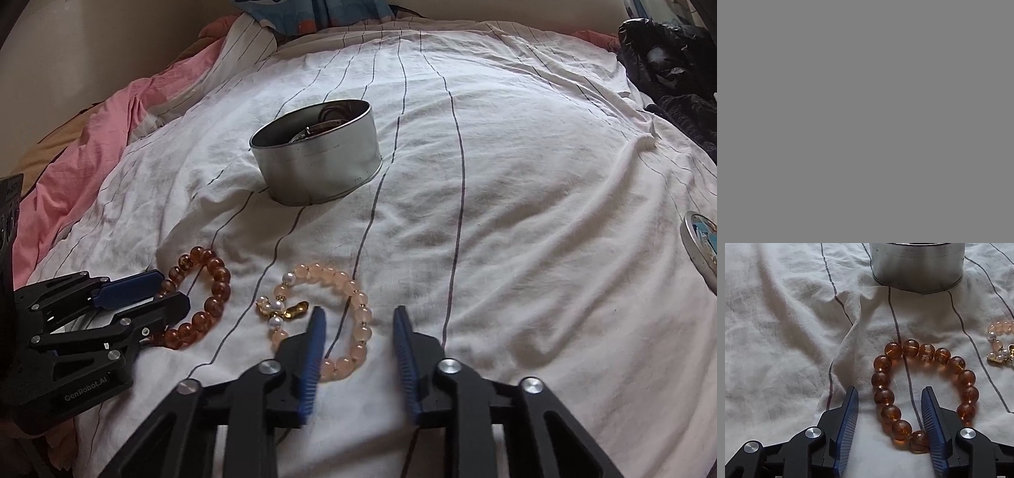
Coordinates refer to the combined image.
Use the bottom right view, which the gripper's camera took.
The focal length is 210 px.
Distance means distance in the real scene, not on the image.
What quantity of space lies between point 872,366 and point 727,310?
146 millimetres

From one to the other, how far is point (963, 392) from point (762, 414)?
0.122 meters

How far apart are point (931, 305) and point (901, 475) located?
5.15 inches

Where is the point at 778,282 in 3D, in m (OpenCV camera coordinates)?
(-0.084, -0.067, 0.169)

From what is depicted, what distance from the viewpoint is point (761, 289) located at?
169 millimetres

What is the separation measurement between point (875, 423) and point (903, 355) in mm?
51

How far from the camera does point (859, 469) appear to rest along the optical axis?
9.2 centimetres

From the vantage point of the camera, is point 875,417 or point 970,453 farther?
point 875,417

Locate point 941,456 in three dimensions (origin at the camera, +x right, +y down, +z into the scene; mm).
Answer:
(27, 38, 74)

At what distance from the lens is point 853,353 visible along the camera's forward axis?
13.0 centimetres

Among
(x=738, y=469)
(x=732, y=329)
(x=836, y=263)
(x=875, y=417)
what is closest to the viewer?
(x=738, y=469)

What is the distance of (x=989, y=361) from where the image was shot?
5.21 inches

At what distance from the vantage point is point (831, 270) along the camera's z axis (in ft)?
0.615

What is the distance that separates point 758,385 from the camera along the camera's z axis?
0.123 meters

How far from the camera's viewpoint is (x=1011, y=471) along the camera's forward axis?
0.060 metres

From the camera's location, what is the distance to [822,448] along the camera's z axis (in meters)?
0.078

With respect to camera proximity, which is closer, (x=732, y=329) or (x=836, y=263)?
(x=732, y=329)
